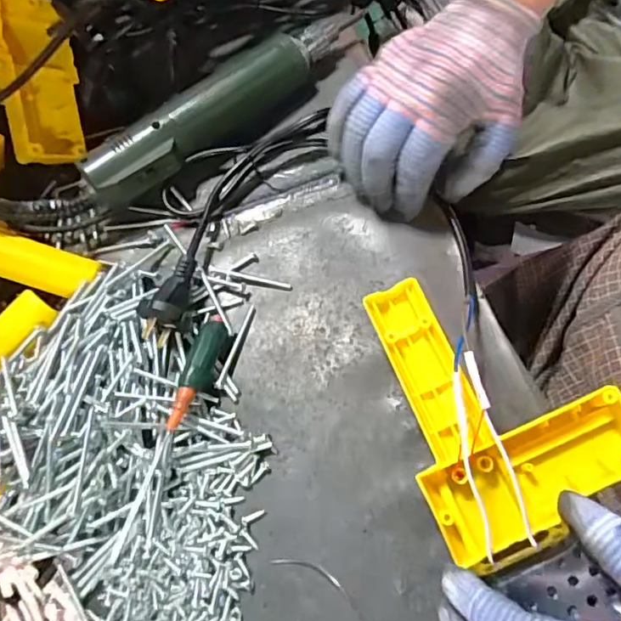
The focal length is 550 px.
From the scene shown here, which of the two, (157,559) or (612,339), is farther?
(612,339)

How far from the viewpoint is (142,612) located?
0.298 meters

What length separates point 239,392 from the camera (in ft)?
1.120

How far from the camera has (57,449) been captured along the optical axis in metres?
0.320

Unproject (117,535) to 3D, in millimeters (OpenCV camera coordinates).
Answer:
(-108, 126, 314)

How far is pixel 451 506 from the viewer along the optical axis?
28.8 centimetres

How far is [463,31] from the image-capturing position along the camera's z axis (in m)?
0.320

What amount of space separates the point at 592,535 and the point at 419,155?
0.720 ft

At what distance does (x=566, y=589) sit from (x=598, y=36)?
1027 millimetres

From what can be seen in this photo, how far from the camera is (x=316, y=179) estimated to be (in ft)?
1.298

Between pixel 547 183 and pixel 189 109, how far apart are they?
0.828 m

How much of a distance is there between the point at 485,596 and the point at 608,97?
3.240 ft

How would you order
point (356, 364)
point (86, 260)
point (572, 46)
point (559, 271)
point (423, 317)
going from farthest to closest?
point (572, 46) > point (559, 271) > point (86, 260) > point (356, 364) > point (423, 317)

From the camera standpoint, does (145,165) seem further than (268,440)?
Yes

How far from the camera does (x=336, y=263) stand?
36.6cm

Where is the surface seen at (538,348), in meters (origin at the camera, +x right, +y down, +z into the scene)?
(0.188, 0.031, 0.447)

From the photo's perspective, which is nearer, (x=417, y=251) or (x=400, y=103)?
(x=400, y=103)

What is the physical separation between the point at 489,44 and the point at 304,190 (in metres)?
0.152

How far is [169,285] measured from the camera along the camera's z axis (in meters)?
0.350

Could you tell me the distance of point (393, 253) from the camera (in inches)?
14.26

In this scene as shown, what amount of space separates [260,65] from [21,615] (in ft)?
1.224

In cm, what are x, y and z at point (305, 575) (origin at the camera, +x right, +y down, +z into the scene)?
(-0.3, 14.3, 30.1)

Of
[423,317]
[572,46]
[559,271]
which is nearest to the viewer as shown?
[423,317]
